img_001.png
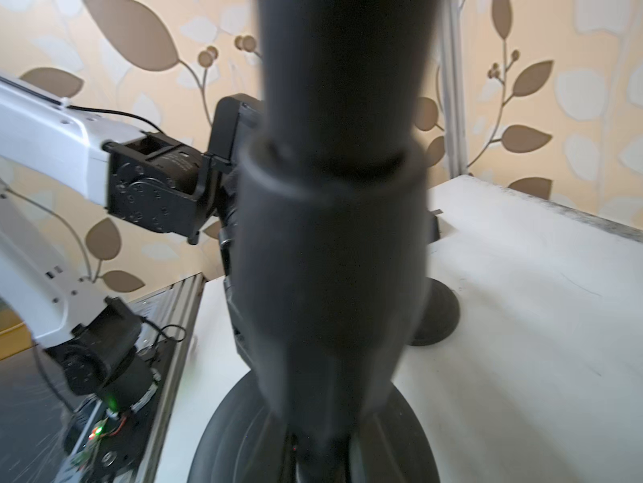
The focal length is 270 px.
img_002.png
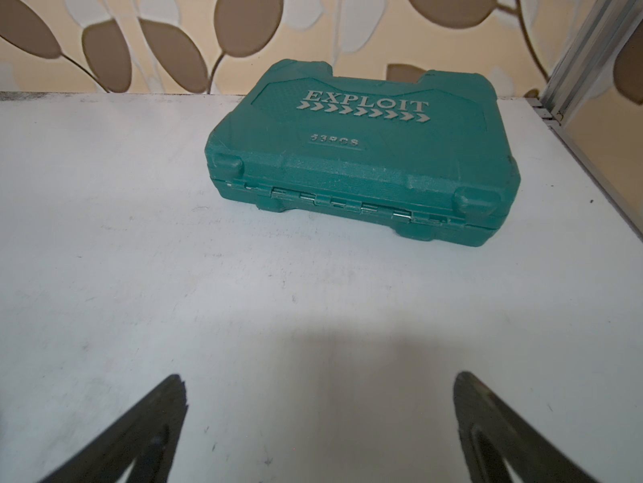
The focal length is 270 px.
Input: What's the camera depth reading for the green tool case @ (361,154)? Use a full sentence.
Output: The depth at the green tool case @ (361,154) is 20.4 cm.
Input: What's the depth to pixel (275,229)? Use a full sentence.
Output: In camera coordinates, pixel (275,229) has a depth of 23.3 cm.
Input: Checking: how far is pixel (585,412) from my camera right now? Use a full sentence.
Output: The distance between the lens and pixel (585,412) is 15.2 cm.
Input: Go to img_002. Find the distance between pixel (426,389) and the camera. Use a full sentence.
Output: The distance between the lens and pixel (426,389) is 15.9 cm.
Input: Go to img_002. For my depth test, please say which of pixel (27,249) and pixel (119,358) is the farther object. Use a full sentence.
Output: Of pixel (27,249) and pixel (119,358), the one farther from the camera is pixel (27,249).
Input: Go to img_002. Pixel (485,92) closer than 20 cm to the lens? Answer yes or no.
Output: no
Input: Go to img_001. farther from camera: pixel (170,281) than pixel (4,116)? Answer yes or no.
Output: yes
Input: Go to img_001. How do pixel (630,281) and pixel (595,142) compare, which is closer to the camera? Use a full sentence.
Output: Looking at pixel (630,281) and pixel (595,142), the camera sits closer to pixel (630,281).
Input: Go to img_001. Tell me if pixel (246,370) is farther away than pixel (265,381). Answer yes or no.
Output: yes
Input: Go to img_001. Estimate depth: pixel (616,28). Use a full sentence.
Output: The depth at pixel (616,28) is 35.6 cm.
